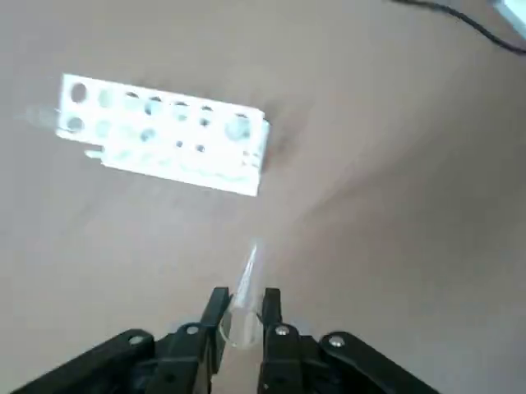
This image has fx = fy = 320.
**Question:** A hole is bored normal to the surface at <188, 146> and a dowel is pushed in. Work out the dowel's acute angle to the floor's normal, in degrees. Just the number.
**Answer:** 1

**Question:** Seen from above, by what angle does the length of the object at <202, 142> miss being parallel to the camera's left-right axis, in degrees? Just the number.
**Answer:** 11

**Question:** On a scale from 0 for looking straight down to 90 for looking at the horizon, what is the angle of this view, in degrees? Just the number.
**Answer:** 8

